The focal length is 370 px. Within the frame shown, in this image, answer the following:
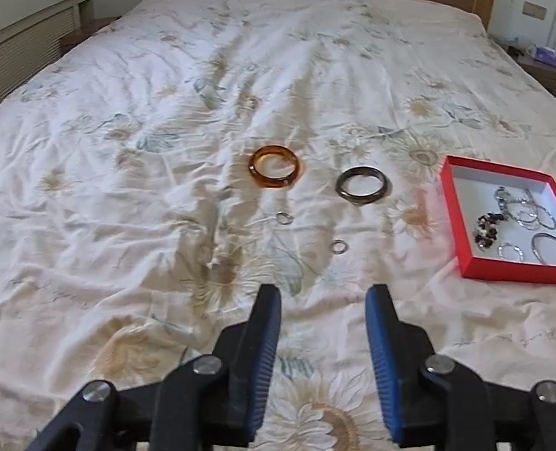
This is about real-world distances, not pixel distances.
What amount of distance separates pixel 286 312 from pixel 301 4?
1325mm

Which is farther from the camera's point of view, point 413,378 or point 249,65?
point 249,65

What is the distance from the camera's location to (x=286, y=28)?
3.589 ft

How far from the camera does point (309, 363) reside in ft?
1.090

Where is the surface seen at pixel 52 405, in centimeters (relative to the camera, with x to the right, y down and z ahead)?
(-21.1, 16.7, 26.9)

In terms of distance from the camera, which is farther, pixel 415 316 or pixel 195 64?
pixel 195 64

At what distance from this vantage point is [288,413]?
0.290 m

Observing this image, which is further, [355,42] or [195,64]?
[355,42]

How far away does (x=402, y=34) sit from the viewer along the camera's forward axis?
3.905ft

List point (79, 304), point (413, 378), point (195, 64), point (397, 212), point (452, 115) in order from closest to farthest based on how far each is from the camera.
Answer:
point (413, 378), point (79, 304), point (397, 212), point (452, 115), point (195, 64)

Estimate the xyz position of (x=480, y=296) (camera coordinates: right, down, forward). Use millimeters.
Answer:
(234, 88, 386)

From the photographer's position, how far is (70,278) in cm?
38.6

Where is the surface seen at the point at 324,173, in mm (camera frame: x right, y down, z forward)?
(70, -78, 552)

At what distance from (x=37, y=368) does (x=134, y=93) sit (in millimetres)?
643

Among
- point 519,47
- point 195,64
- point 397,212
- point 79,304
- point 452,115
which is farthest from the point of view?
point 519,47

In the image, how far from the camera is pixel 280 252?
0.443 meters

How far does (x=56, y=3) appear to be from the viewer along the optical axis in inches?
56.93

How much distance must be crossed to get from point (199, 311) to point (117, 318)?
0.282ft

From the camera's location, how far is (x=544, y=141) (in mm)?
639

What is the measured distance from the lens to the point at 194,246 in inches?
16.72

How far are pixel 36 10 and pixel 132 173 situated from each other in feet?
5.192

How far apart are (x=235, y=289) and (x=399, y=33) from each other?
47.31 inches

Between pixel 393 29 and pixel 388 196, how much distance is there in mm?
1028
